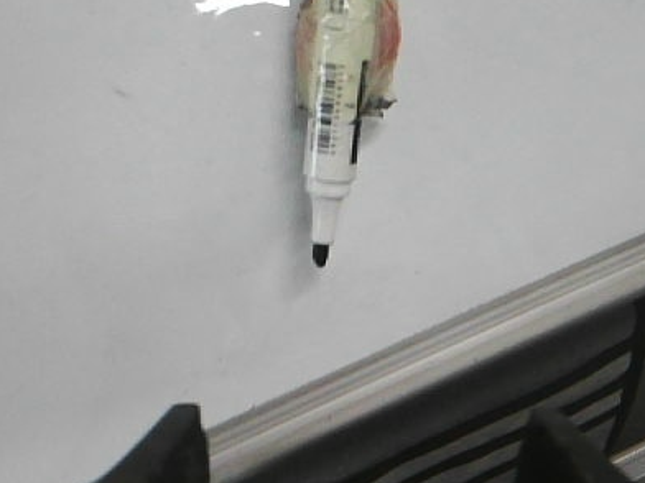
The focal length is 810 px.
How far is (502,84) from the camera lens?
0.25m

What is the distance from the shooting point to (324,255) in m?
0.23

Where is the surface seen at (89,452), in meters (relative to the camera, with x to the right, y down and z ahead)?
(-0.069, 0.063, 0.247)

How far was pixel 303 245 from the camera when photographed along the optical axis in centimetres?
24.6

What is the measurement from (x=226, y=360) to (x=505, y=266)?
0.310 feet

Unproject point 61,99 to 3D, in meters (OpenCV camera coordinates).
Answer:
(-0.069, -0.038, 0.221)

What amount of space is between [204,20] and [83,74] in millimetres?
36

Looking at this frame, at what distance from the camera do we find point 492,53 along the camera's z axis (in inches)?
9.58

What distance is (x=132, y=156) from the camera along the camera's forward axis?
22.8cm

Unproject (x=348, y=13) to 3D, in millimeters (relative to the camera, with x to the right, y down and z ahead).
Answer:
(7, -58, 207)

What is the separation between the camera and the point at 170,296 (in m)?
0.24

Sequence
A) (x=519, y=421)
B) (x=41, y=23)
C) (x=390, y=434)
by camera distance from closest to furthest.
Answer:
(x=41, y=23), (x=390, y=434), (x=519, y=421)

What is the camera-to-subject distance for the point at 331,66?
210 millimetres

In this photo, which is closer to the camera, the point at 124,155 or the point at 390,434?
the point at 124,155

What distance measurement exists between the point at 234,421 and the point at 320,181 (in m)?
0.09

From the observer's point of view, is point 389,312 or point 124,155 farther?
point 389,312

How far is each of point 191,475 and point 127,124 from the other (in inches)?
5.65

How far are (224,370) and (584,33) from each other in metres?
0.15

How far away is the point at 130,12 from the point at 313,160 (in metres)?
0.06

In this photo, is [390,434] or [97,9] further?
[390,434]

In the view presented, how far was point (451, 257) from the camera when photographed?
0.26m

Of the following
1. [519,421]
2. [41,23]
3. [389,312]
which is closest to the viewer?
[41,23]

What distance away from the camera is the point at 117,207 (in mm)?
230
